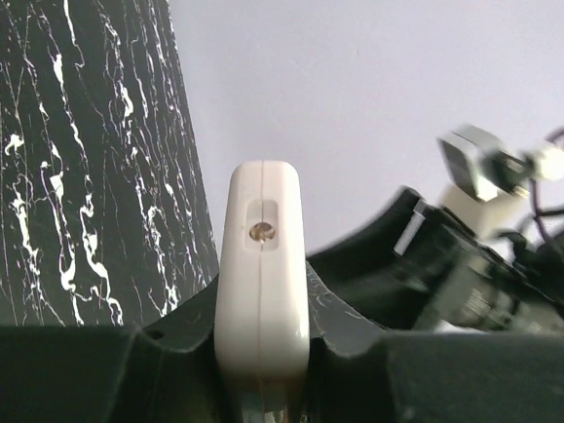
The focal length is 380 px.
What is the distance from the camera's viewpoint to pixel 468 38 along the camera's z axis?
2.368 ft

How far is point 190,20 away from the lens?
75.3cm

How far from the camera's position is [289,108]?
762 millimetres

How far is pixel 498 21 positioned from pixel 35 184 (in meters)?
0.80

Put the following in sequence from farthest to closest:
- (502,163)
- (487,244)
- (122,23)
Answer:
(122,23)
(487,244)
(502,163)

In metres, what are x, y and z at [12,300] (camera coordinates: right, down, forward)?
(-0.177, 0.059, 0.242)

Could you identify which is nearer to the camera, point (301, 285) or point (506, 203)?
point (301, 285)

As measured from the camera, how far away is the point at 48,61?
318mm

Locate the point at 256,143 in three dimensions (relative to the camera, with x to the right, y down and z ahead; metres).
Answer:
(-0.052, -0.137, 0.774)

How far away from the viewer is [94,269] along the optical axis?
338 mm

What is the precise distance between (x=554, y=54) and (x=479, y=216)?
663mm

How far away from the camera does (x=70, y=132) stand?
0.33m

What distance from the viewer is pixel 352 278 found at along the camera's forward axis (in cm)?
30.6

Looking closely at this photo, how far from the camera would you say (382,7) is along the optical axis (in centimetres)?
72.6

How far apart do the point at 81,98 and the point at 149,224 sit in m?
0.17

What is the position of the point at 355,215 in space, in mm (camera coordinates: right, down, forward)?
(149, 9, 780)

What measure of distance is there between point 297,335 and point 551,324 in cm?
29.7

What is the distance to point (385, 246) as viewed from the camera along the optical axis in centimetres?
30.1

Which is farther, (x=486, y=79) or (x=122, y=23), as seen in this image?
(x=486, y=79)

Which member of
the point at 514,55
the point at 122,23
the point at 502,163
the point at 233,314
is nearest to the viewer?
the point at 233,314

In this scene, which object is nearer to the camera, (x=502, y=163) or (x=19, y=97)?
(x=502, y=163)

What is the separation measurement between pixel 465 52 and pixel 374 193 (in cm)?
31.3

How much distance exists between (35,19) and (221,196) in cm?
49.6
